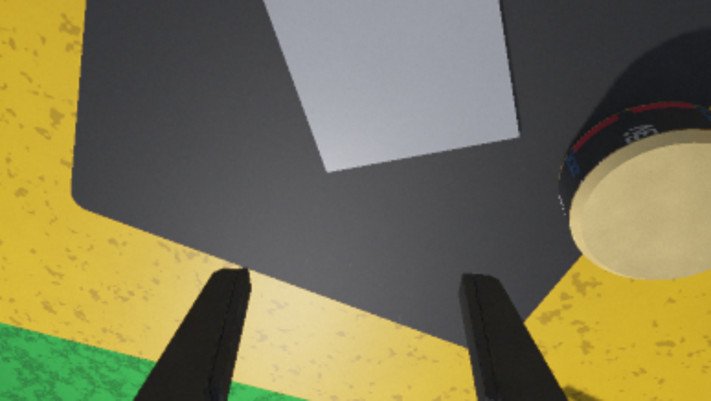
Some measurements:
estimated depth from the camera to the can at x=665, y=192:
23.4 centimeters
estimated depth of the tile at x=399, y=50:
24.3 centimeters
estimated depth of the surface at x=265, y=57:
25.5 centimeters
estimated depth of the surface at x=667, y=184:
23.2 centimeters
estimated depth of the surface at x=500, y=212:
29.4 centimeters
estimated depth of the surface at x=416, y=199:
29.5 centimeters
